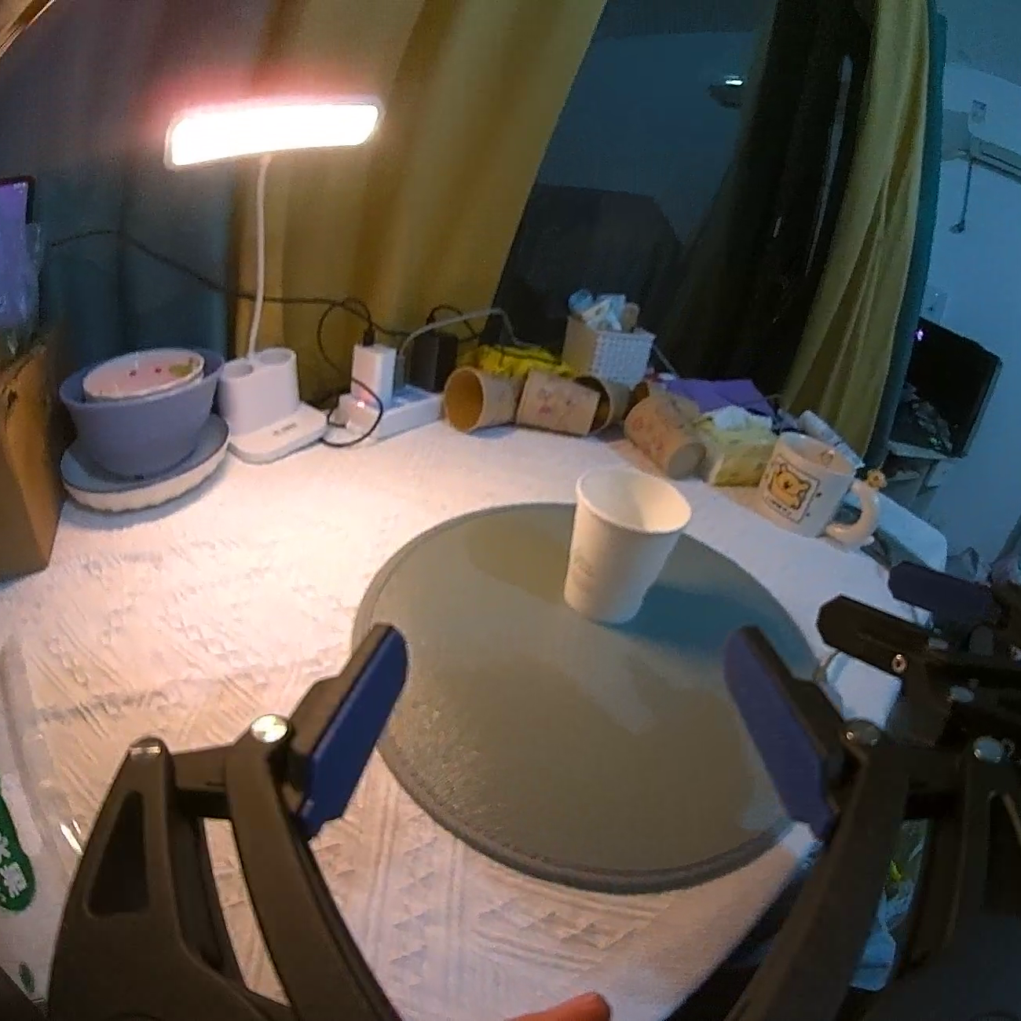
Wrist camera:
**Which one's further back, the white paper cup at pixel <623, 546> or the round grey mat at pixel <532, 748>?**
The white paper cup.

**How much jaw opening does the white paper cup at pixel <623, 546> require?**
5.9cm.

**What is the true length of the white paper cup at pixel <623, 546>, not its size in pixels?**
10.3cm.

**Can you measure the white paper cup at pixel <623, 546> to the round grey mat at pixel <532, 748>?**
11.9cm.

